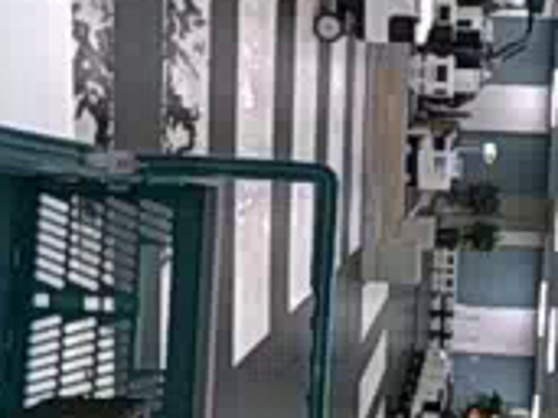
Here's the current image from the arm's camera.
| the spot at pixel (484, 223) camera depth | 12647 mm |
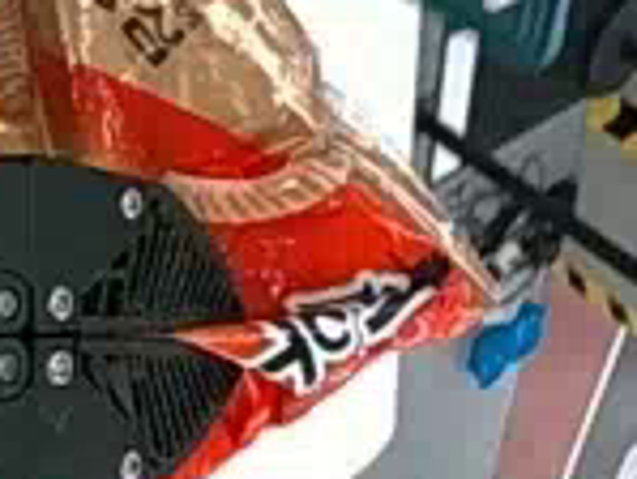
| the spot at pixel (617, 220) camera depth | 2763 mm |
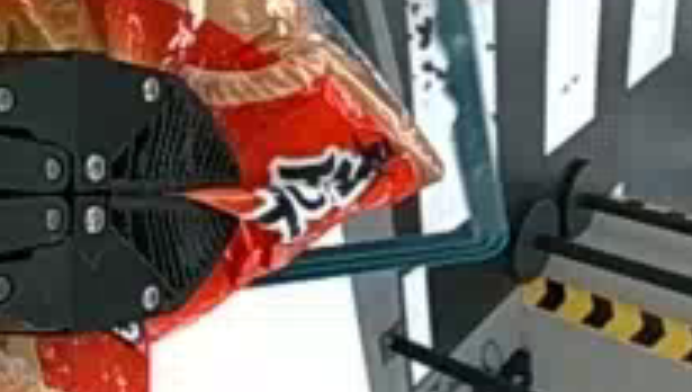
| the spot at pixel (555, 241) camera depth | 2510 mm |
